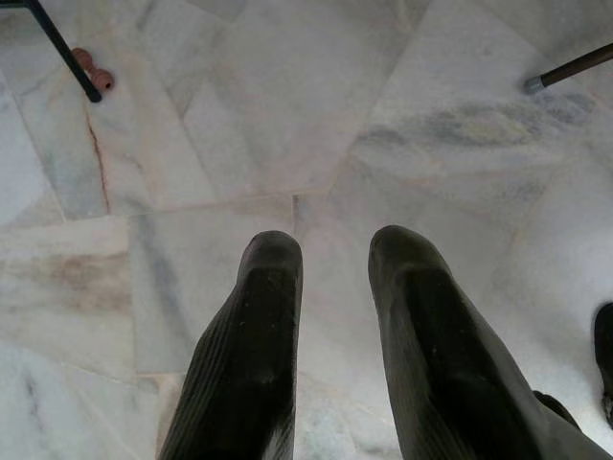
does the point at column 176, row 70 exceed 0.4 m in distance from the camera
yes
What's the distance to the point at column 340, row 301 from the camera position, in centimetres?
66.4 cm
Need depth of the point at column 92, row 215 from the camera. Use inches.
30.6 in
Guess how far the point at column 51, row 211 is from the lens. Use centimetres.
80.2 cm
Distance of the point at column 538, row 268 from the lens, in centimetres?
61.0 cm
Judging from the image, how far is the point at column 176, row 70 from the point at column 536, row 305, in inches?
30.5 in
